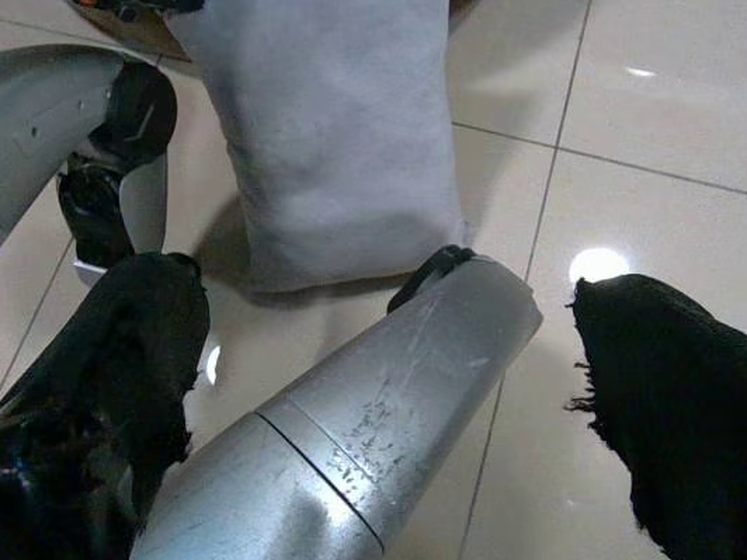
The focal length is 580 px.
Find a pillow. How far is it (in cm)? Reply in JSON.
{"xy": [336, 91], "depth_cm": 47.1}
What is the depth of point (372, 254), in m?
0.610
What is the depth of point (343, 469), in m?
0.200
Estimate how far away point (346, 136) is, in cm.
49.7
